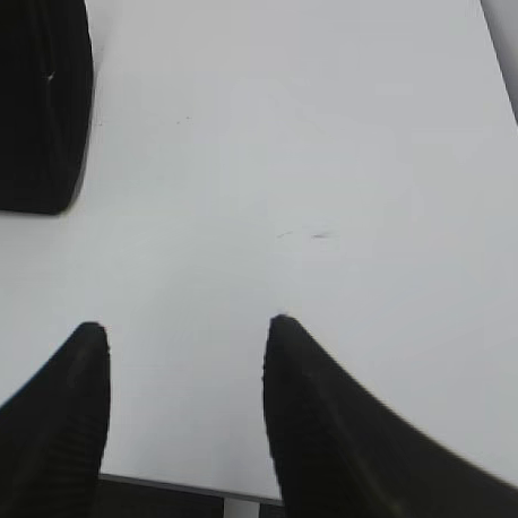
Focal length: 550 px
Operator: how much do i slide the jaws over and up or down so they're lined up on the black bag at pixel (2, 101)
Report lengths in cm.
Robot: Move 9.9 centimetres left and 2.1 centimetres up.
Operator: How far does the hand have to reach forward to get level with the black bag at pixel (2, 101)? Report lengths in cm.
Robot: Roughly 21.6 centimetres.
